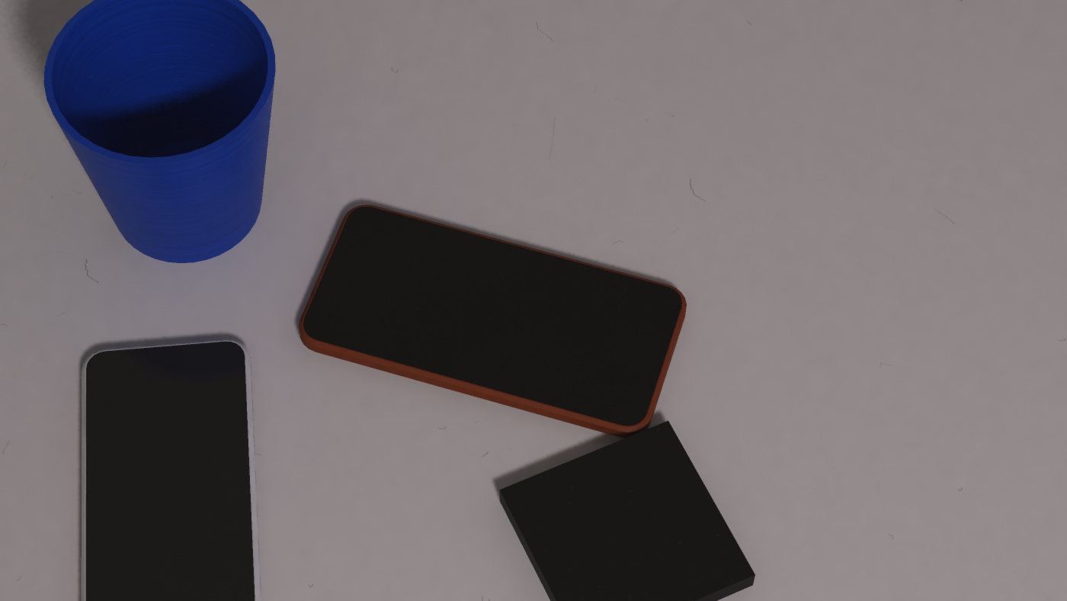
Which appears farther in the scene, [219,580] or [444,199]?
[444,199]

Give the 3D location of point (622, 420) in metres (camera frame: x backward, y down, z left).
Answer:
(-0.911, 0.048, -0.036)

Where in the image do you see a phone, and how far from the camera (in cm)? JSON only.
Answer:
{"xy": [495, 320], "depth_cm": 93.5}

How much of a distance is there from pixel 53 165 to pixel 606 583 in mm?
309

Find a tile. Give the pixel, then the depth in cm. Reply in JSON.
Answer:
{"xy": [627, 526], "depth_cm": 88.5}

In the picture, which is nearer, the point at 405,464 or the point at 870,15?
the point at 405,464

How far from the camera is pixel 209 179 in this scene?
89.6 centimetres

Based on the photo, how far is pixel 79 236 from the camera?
96.4cm

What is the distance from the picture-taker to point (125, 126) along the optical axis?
963mm

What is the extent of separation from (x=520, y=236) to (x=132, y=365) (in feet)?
0.564

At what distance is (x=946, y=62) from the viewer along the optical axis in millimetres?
1018

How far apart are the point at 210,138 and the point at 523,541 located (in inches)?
9.24

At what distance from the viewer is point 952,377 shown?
93.3 centimetres

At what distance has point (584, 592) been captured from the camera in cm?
87.0

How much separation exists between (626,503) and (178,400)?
0.185 meters

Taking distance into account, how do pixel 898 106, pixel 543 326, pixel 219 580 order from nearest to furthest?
pixel 219 580 → pixel 543 326 → pixel 898 106

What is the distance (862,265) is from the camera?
0.961 m

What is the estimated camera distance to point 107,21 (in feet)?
3.023

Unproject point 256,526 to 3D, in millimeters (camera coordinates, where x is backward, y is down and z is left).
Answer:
(-886, 88, 108)
